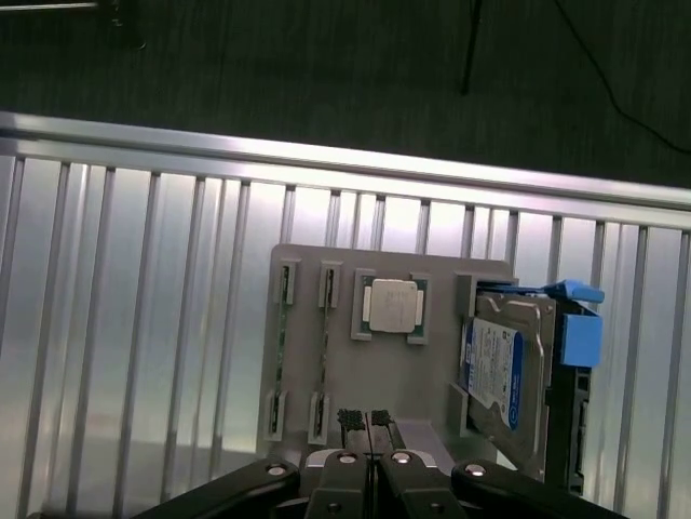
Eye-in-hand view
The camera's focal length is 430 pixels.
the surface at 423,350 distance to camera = 36 centimeters.
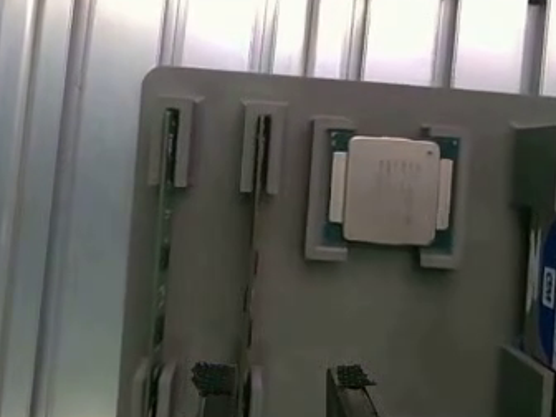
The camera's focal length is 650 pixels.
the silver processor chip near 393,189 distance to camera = 27 centimeters.
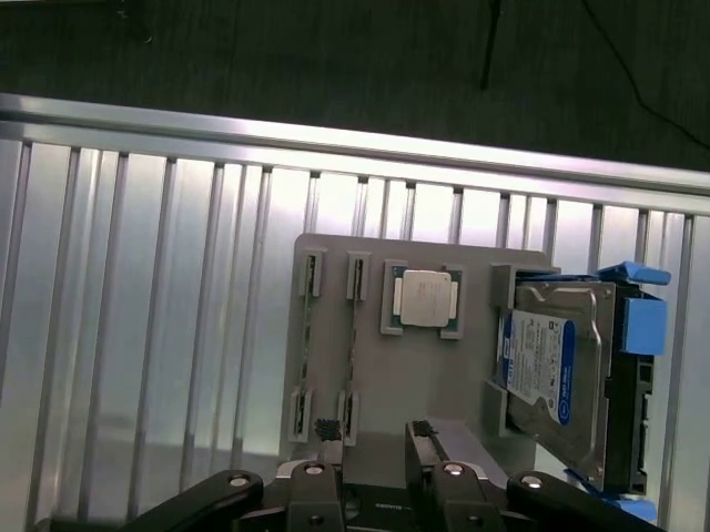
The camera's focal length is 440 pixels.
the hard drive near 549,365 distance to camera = 26 centimeters.
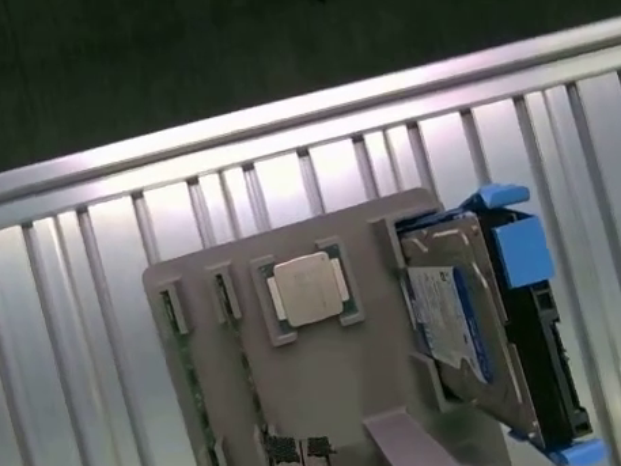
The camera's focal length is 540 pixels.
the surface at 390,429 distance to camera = 34 centimeters.
